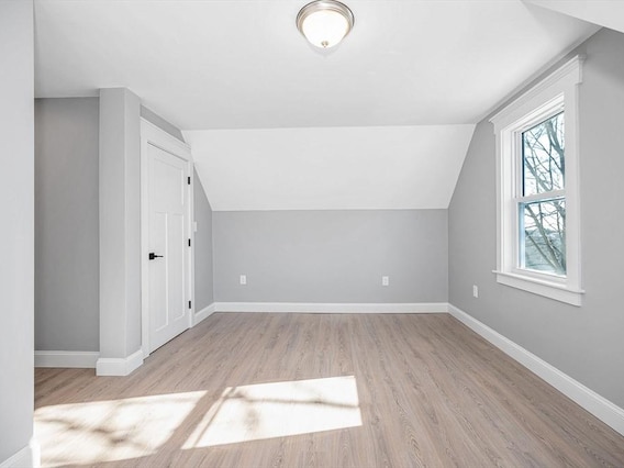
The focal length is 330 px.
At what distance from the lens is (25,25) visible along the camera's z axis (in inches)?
62.5

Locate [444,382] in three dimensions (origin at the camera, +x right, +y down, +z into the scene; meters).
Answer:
(0.96, 1.08, 2.37)

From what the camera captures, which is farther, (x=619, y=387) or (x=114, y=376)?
(x=114, y=376)

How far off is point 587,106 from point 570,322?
4.47ft

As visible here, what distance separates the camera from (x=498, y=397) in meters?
2.13

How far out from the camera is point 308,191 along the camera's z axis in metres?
4.39

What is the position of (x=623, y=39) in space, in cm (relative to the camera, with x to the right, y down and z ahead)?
(165, -103, 170)

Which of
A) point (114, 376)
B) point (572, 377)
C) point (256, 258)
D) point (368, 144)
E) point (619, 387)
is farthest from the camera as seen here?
point (256, 258)

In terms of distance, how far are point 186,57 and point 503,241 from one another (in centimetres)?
296

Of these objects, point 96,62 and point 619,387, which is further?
point 96,62

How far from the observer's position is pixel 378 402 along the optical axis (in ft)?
6.94

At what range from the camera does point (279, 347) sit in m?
3.19

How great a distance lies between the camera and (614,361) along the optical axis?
69.8 inches

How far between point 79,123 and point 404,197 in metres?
3.56

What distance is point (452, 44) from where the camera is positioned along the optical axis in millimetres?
2047

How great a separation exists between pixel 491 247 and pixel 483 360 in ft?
3.58

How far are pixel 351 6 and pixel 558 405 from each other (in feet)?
8.60

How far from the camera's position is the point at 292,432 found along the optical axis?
5.99 ft

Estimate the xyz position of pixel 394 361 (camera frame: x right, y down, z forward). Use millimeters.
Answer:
(707, 1084, 2788)

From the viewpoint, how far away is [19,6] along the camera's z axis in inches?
60.9

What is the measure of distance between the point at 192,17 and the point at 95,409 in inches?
95.2

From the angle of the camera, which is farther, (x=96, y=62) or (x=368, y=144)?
(x=368, y=144)

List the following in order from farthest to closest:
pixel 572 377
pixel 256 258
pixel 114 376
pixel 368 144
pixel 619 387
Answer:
pixel 256 258, pixel 368 144, pixel 114 376, pixel 572 377, pixel 619 387
